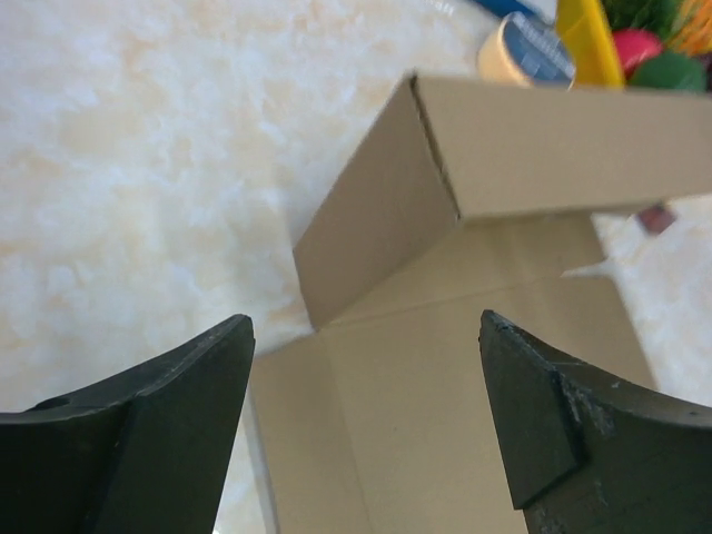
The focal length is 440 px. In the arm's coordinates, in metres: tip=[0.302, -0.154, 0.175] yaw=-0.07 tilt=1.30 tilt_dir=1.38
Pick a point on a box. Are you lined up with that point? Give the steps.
Box: pixel (445, 401)
Where the gripper would land if lowered straight down: (270, 383)
Gap right in the picture ≈ 0.133 m
Gap up in the picture ≈ -0.005 m
Picture right, in the arm's axes = (cos(yaw), sin(yaw)) = (cos(-0.07), sin(-0.07)) = (0.998, -0.070)
Picture up, in the arm's axes = (-sin(yaw), cos(yaw)) = (0.070, 0.998)
Move = gap right · picture right + gap up · picture up = 0.133 · (0.998, -0.070) + (-0.005) · (0.070, 0.998) = (0.132, -0.014) m
New position = tip + move = (0.302, -0.154) + (0.132, -0.014) = (0.434, -0.168) m
Length of the move = √(0.132² + (-0.014)²) = 0.133 m
Lined up (within 0.02 m)? 0.133 ≥ 0.02, so no
